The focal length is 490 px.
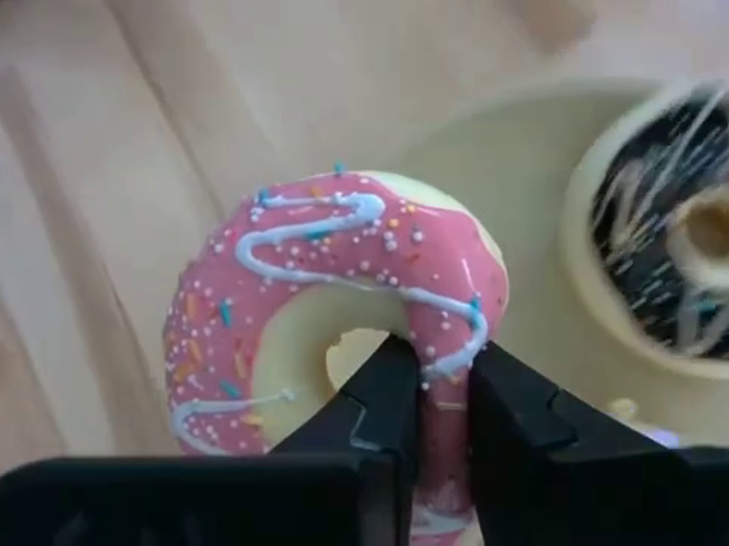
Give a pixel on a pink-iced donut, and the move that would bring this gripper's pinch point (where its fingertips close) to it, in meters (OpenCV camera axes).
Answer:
[339, 304], offset (-0.022, -0.012, -0.016)

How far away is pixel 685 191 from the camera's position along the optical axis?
124mm

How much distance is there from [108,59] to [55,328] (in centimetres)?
12.1

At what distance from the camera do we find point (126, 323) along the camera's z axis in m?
0.198

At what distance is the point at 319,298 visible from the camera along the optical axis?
92 millimetres

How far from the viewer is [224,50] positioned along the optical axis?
215mm

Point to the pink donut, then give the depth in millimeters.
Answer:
(436, 357), 84 millimeters

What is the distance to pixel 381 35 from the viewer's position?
0.199m

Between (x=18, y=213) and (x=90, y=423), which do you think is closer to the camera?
(x=90, y=423)

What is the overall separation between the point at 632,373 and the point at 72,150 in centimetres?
23.9

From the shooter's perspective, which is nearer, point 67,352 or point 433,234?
point 433,234

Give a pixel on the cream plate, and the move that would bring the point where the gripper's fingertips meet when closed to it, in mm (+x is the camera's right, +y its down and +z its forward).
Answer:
[552, 152], offset (47, -59, 58)

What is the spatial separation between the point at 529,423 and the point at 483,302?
2.5cm

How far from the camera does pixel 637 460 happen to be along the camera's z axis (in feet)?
0.140

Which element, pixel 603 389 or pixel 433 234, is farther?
pixel 603 389

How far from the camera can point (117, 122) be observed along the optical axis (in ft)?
0.721

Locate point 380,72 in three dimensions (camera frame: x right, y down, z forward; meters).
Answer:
(0.007, -0.080, 0.196)

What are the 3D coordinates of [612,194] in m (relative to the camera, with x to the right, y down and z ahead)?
(0.069, -0.022, 0.133)

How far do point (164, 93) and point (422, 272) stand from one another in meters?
0.181

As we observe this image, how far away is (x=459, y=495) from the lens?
0.286 feet
